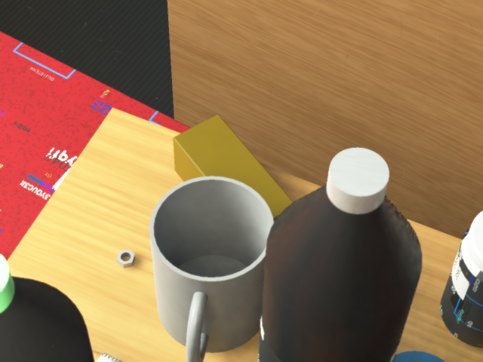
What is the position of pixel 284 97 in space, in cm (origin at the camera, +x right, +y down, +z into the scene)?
(5.6, -10.7, 133.5)

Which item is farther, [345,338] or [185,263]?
[185,263]

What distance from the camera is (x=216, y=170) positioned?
843mm

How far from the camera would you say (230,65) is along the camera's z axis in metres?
1.35

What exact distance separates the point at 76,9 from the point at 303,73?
39.82 inches

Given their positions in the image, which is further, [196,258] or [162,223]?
[196,258]

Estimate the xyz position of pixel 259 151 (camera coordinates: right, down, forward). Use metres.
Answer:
(0.025, -0.042, 1.458)

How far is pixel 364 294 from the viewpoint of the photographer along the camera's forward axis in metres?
0.55

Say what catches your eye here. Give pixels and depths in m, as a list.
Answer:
- bottle (339, 270): 0.545 m

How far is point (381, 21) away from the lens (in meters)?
1.14

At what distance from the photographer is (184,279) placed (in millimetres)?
718

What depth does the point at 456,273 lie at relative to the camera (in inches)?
30.05

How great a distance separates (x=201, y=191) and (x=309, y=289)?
0.23 metres

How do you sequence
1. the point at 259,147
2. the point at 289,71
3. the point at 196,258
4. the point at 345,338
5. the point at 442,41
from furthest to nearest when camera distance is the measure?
1. the point at 259,147
2. the point at 289,71
3. the point at 442,41
4. the point at 196,258
5. the point at 345,338

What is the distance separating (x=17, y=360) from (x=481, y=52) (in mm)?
719

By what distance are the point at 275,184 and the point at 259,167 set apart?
0.068ft

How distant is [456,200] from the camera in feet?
4.25

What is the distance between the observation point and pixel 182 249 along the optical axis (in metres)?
0.82
